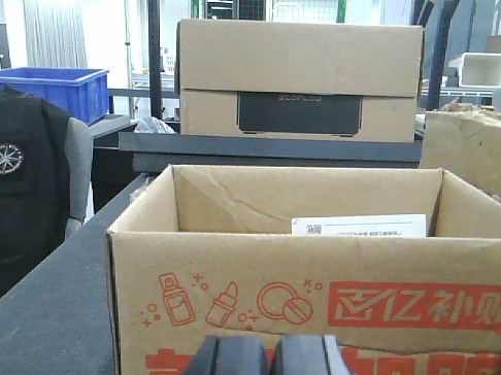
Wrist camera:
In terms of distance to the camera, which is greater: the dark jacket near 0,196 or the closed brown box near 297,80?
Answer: the dark jacket
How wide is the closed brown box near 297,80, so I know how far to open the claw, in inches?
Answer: approx. 8.1 in
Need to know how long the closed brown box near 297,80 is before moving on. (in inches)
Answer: approx. 18.1 in
